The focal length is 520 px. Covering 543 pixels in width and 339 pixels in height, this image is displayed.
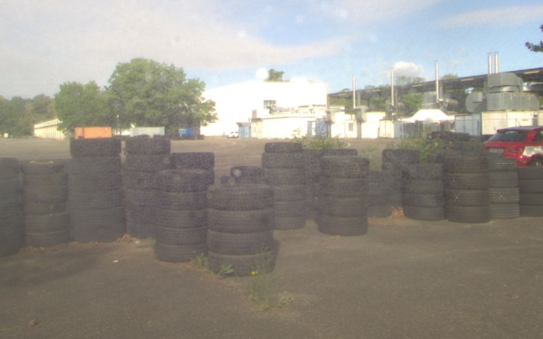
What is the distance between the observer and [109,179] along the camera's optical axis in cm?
655

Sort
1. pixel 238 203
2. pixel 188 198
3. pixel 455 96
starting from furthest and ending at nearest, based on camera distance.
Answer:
pixel 455 96 > pixel 188 198 > pixel 238 203

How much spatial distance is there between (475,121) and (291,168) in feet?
179

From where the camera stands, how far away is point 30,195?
6267mm

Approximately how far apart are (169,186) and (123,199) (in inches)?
59.4

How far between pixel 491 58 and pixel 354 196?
56.3m

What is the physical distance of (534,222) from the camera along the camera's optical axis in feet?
28.9

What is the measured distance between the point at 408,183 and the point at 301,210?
218 centimetres

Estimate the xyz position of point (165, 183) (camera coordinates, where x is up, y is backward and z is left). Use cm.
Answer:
(-14, -555, 115)

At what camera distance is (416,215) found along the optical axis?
874 centimetres

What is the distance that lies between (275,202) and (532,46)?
35.6 ft

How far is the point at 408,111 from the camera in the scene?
75676mm

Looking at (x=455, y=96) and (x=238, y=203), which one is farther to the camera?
(x=455, y=96)

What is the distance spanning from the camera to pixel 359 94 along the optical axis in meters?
78.1

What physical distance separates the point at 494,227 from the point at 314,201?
8.92 feet

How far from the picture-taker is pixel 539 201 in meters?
9.07

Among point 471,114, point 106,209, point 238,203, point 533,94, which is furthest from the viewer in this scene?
point 471,114

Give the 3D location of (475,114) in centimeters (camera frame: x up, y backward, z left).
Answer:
(575, -5739, -2150)

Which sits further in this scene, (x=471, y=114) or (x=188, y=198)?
(x=471, y=114)

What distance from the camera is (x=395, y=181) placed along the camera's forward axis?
9.32 meters

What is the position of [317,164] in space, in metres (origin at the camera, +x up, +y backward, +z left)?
(0.09, -8.46, -0.72)

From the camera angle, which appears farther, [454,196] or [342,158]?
[454,196]

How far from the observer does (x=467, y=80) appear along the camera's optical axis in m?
61.1
